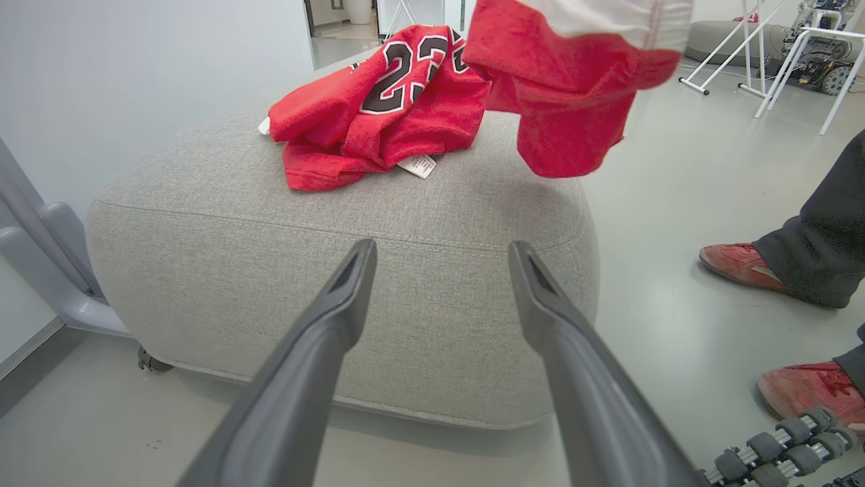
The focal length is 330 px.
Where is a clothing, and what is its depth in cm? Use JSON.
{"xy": [392, 110], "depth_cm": 28.9}
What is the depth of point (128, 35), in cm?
55.5
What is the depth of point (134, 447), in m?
0.41
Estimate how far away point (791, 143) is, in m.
1.41
